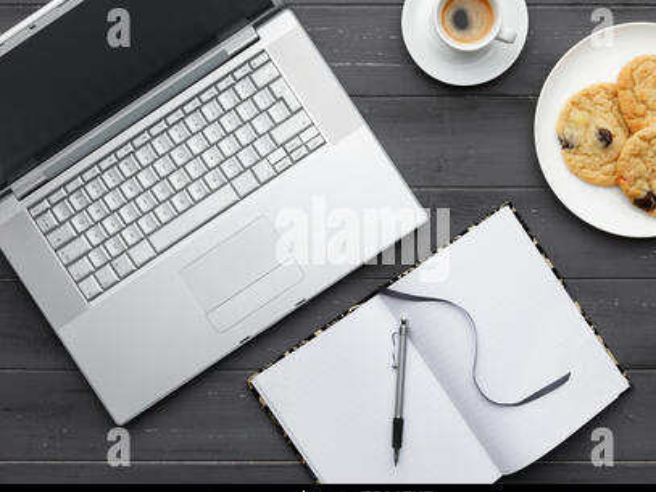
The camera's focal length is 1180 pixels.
For this image, determine the depth of the laptop keyboard at (176, 175). Use a full sentence. The z-distance from the camera to the laptop keyboard at (176, 175) is 112.4cm.
So how far away from us is the blank notebook page at (363, 402) in this picture? Use a full sentence. The blank notebook page at (363, 402) is at a depth of 114.1cm.
What is the distance between the camera and the black bookmark ribbon at (476, 349)? Use a full sentence. Looking through the camera, the black bookmark ribbon at (476, 349) is about 114.2cm away.
What's the spatial distance between the blank notebook page at (363, 402) and the black bookmark ribbon at (476, 349)? Use a full sentence. Taking depth into account, the blank notebook page at (363, 402) and the black bookmark ribbon at (476, 349) are 12.1cm apart.
What distance separates the open notebook at (445, 375) from the camera? Use a full sentence. The depth at the open notebook at (445, 375) is 114.5cm.
From this vantage point, how far off is the black pen at (400, 389)? Use a full sentence. The camera is separated from the black pen at (400, 389) by 112.9cm.
